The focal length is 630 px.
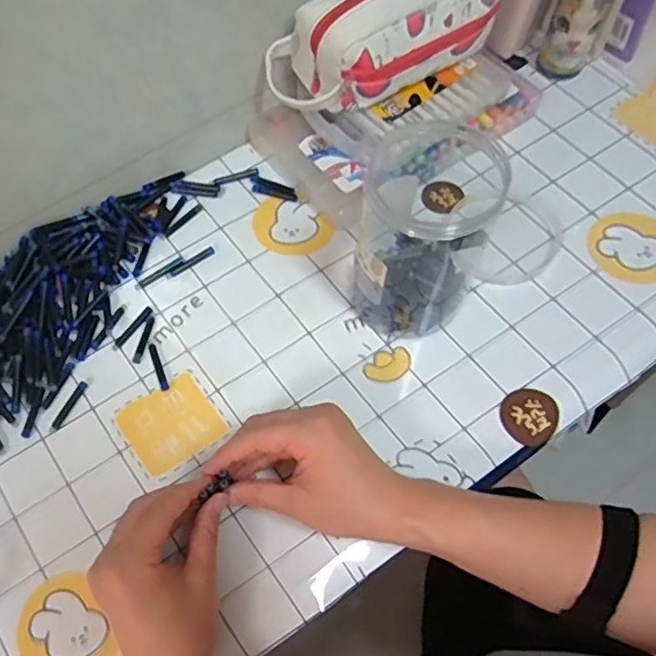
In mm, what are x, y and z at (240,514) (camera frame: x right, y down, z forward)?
(-70, 148, 473)

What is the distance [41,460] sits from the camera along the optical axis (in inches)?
19.17

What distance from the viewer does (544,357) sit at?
56.5 centimetres

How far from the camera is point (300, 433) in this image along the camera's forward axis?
0.42 m

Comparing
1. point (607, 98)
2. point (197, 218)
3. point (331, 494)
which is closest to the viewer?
point (331, 494)

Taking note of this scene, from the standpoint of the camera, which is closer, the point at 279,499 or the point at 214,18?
the point at 279,499

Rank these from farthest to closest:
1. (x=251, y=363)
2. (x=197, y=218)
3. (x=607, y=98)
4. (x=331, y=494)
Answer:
(x=607, y=98) → (x=197, y=218) → (x=251, y=363) → (x=331, y=494)

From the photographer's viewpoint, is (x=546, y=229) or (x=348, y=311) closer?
(x=348, y=311)

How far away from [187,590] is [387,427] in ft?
0.71

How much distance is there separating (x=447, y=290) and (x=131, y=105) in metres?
0.32

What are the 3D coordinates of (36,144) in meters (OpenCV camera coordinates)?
(-0.250, -0.154, 0.527)

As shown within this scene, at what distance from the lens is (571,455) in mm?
1534

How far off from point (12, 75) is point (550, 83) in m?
0.56

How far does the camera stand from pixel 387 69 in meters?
0.60

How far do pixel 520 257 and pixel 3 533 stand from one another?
51.4 centimetres

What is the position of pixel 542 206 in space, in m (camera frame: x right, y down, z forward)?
(0.203, -0.113, 0.653)

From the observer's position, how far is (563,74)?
2.452 ft

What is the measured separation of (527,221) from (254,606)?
44.0 cm

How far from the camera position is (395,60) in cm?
59.8

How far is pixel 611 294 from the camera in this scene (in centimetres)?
60.6

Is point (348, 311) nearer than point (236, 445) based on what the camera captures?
No

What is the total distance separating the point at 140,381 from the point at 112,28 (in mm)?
278

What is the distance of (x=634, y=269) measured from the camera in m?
0.62
